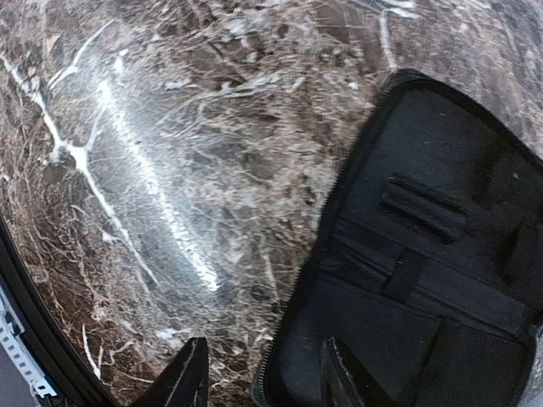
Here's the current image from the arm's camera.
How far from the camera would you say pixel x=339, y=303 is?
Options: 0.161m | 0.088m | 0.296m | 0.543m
0.161m
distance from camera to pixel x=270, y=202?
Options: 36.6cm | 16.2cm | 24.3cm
16.2cm
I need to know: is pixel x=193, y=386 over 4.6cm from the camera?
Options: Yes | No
Yes
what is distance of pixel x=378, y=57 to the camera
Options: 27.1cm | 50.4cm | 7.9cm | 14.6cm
14.6cm
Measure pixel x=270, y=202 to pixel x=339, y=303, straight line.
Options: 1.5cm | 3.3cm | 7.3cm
7.3cm
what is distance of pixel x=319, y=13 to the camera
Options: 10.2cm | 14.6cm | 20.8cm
14.6cm
